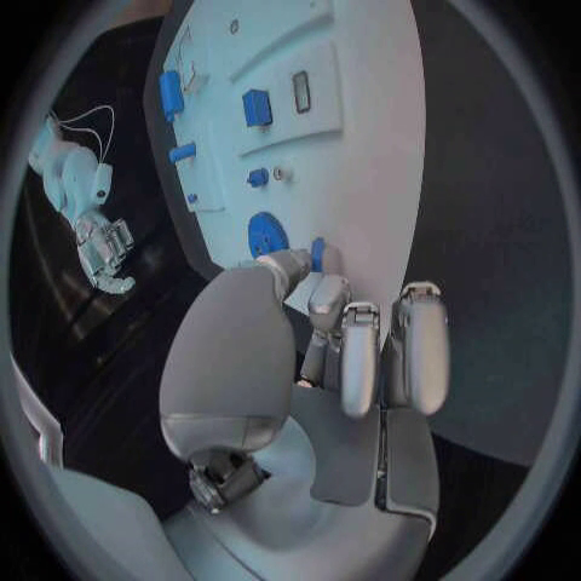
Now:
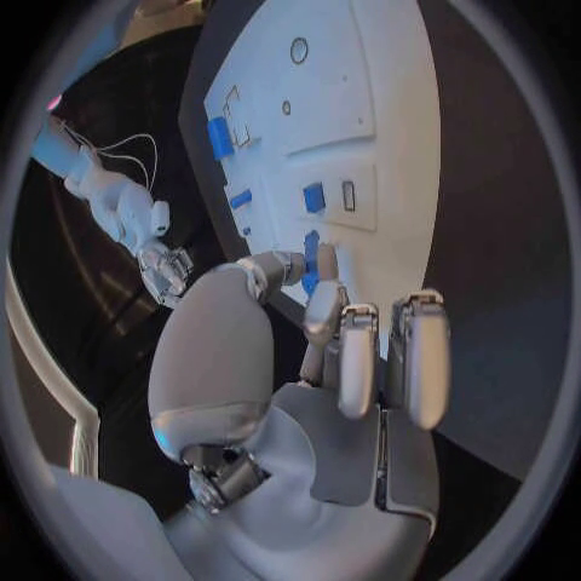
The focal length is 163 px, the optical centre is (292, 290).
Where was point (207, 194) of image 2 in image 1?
[163, 172]
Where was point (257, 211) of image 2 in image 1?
[203, 168]
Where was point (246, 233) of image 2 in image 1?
[192, 200]
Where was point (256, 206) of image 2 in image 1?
[202, 162]
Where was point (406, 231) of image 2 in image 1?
[384, 122]
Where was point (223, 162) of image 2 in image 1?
[174, 123]
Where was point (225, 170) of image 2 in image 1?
[176, 131]
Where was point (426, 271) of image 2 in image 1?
[420, 181]
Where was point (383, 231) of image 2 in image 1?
[351, 131]
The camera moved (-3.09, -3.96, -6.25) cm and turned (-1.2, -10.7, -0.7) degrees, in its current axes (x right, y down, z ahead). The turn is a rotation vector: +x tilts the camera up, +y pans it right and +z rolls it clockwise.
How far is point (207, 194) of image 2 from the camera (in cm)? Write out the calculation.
Same point in image 1: (163, 172)
Lens distortion: too large to triangulate
Depth by eye ≈ 49.3 cm
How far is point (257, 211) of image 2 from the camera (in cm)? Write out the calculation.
Same point in image 1: (203, 168)
Lens distortion: too large to triangulate
Depth by eye ≈ 27.9 cm
